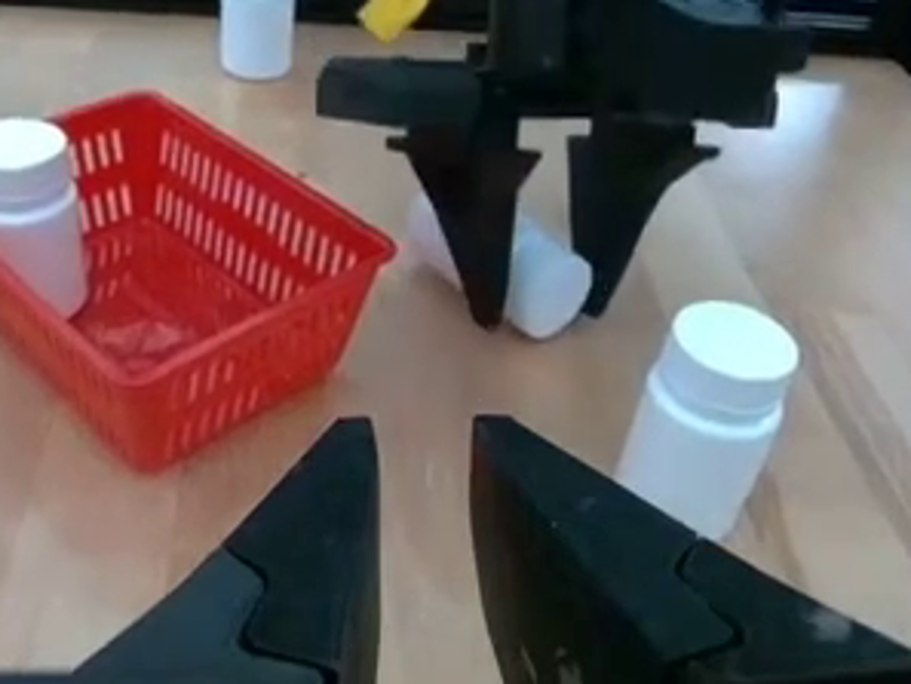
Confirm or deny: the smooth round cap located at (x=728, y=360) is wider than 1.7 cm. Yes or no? yes
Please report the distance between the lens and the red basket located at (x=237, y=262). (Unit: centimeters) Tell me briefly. The red basket located at (x=237, y=262) sits about 40.2 cm away.
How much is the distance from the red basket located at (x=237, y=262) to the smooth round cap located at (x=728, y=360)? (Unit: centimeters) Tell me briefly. Looks like 19.5 cm.
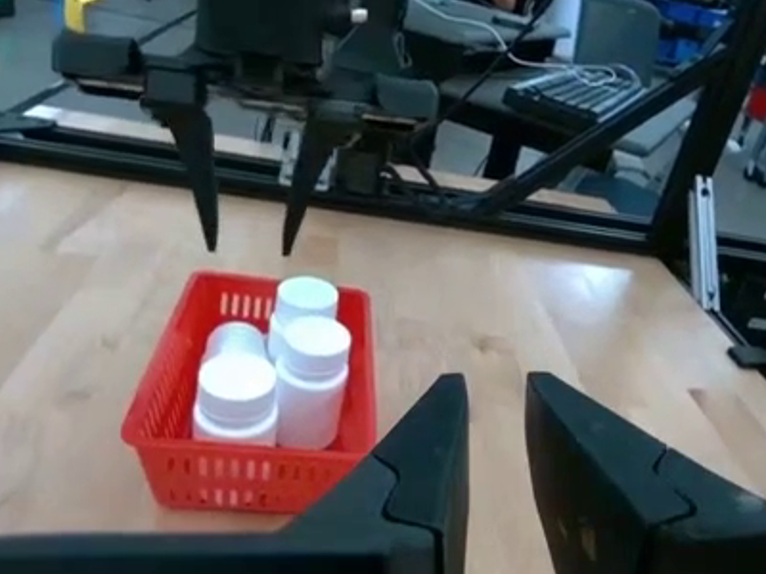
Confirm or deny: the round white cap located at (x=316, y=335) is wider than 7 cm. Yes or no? no
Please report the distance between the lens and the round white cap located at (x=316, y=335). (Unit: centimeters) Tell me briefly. The round white cap located at (x=316, y=335) sits about 33.1 cm away.
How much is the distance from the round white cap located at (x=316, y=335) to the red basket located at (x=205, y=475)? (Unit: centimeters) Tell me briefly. Looks like 8.7 cm.
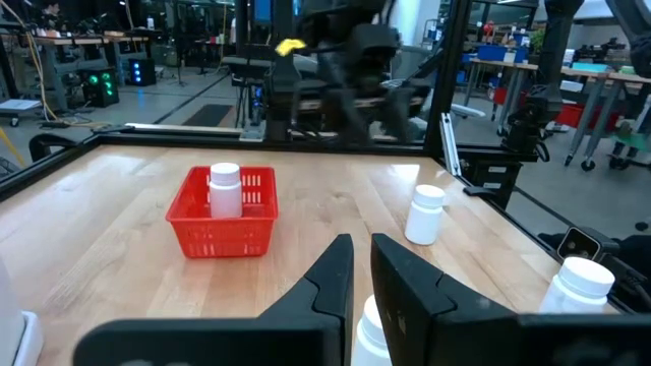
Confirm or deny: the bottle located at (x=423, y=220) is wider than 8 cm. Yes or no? no
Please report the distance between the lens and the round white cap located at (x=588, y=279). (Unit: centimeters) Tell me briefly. The round white cap located at (x=588, y=279) sits about 27.1 cm away.
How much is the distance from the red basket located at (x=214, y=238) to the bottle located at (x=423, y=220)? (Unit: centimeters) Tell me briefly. Looks like 25.1 cm.
